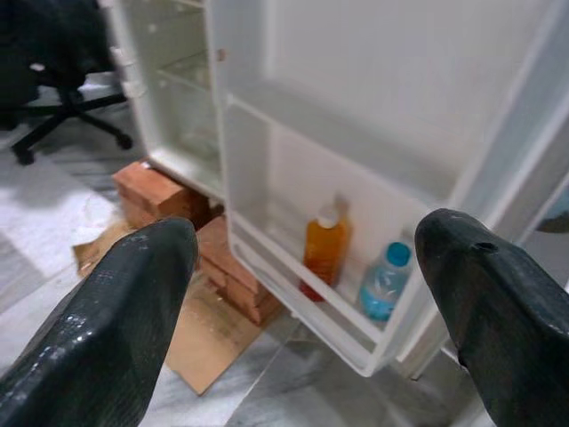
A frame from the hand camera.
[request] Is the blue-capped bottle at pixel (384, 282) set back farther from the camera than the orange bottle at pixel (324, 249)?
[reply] nope
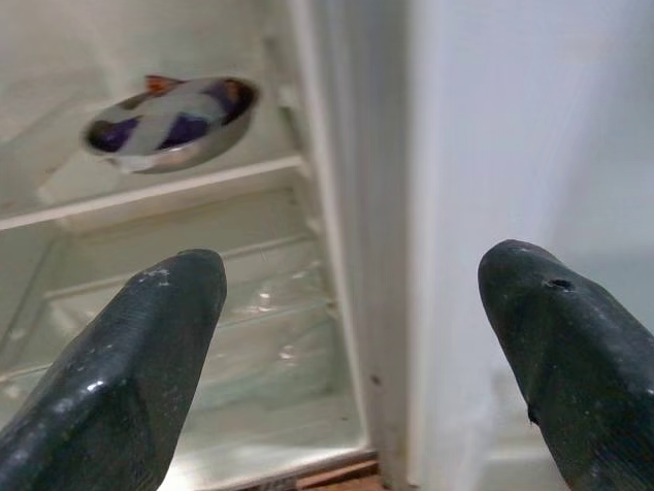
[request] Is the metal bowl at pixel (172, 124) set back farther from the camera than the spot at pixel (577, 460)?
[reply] yep
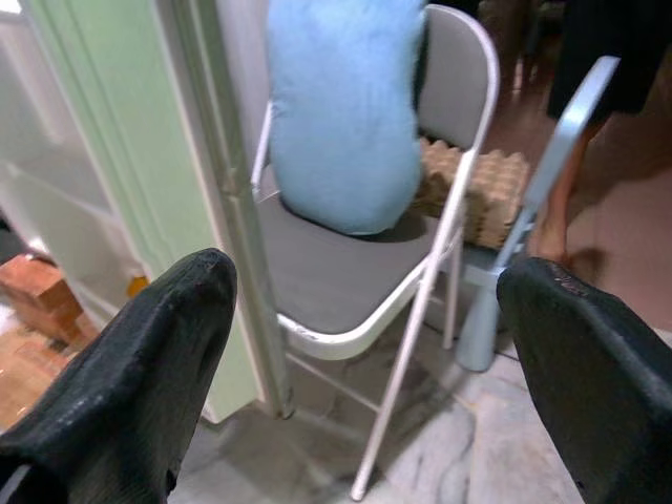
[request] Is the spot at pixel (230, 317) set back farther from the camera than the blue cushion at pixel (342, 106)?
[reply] nope
